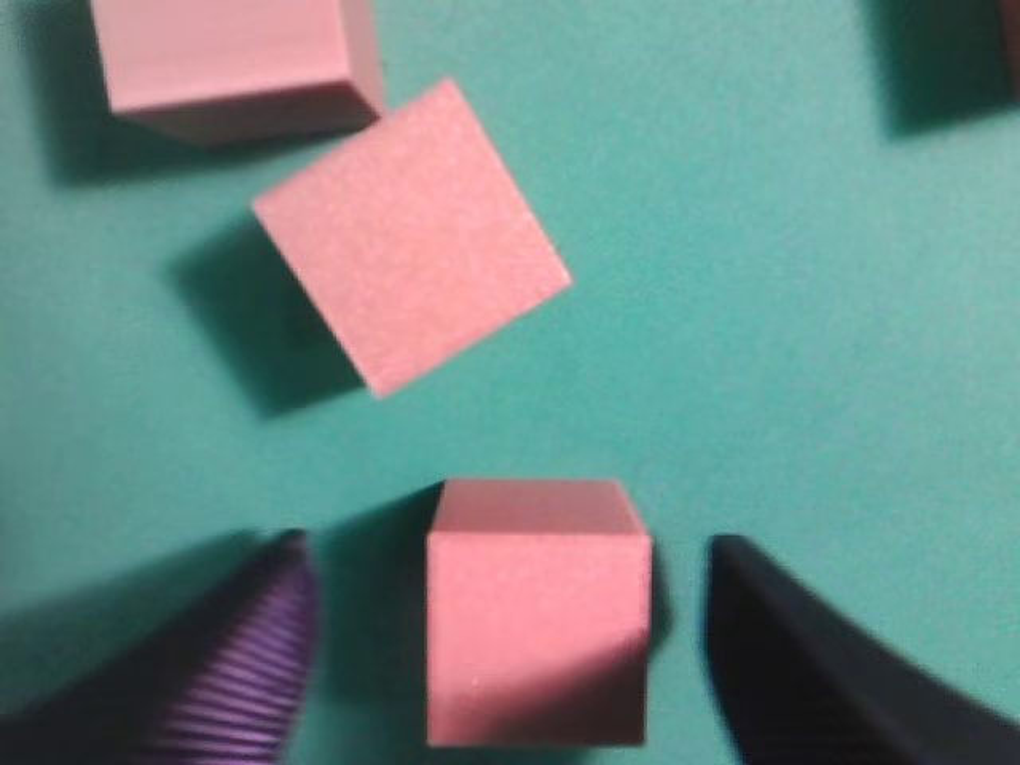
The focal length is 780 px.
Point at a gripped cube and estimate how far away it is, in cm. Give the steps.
Location: (539, 564)
Opposite edges: (427, 612), (649, 612)
Apparent span = 649 - 427 = 222 px
True span: about 3.0 cm
Distance = focal length * true span / apparent span = 780 * 3.0 / 222 = 10.5 cm
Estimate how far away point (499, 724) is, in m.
0.11
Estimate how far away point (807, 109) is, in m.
0.13
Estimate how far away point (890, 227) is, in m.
0.13
